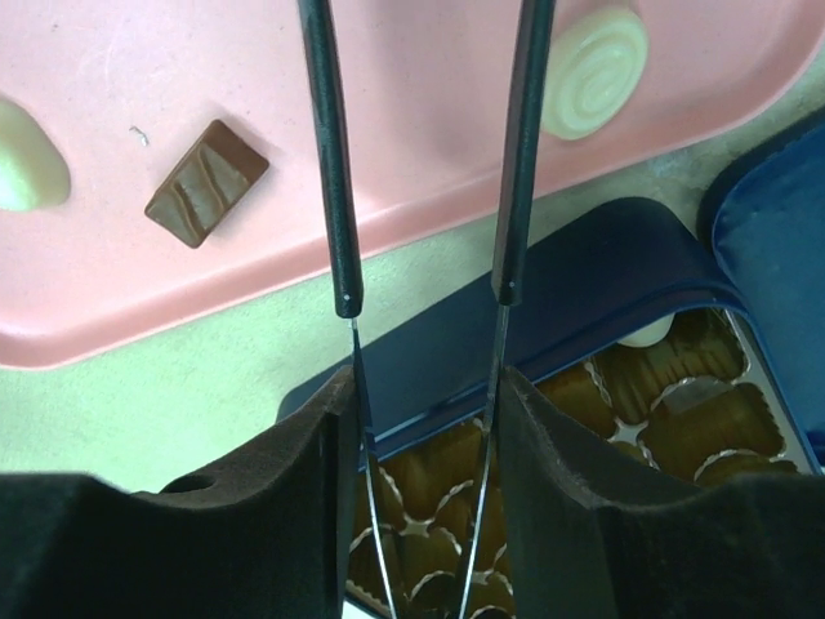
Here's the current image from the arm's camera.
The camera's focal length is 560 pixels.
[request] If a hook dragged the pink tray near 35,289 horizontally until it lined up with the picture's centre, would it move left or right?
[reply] right
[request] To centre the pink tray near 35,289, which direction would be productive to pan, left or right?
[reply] left
